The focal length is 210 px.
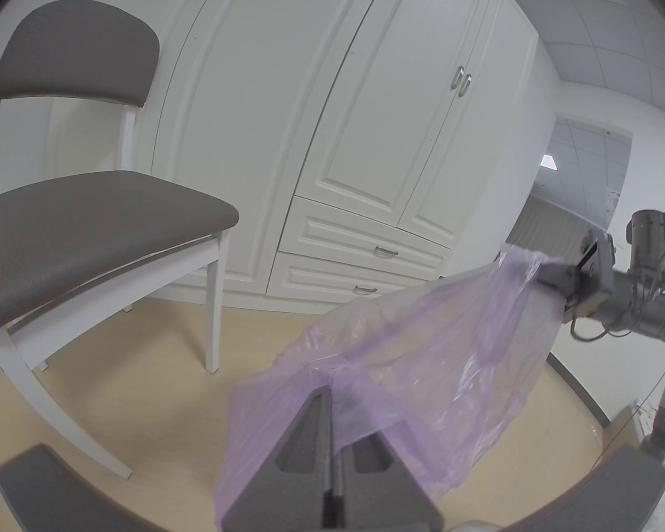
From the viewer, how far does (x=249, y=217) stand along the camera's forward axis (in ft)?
1.93

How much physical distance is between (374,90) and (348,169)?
250 millimetres

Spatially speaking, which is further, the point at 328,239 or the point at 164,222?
the point at 328,239

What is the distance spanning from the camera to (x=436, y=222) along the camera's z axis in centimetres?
83.1

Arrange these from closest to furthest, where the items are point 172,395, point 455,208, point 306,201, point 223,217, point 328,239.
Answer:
point 223,217, point 172,395, point 306,201, point 328,239, point 455,208

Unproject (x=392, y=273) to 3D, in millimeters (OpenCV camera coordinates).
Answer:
(255, 29, 884)

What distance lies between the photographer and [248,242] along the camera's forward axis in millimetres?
624

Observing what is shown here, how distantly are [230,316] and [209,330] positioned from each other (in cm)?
29.2

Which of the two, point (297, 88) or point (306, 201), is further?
point (306, 201)

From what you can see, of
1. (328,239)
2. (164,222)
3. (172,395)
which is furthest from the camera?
(328,239)

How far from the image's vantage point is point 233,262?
0.64 metres

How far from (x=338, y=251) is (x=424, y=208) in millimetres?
378

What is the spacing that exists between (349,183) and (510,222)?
7.650 ft

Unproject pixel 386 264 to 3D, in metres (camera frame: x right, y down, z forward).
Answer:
(0.220, -0.009, 0.846)

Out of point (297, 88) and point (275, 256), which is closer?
point (297, 88)

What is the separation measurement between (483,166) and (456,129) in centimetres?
24.1

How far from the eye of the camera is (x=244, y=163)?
1.672 feet

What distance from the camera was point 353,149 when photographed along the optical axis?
58.5cm

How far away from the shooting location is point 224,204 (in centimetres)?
33.3

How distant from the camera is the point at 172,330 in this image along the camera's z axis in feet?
1.76

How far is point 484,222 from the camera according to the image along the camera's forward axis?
1774 millimetres

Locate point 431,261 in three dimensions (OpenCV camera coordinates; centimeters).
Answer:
(45.4, -2.4, 92.7)

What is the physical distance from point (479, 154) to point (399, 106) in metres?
0.44
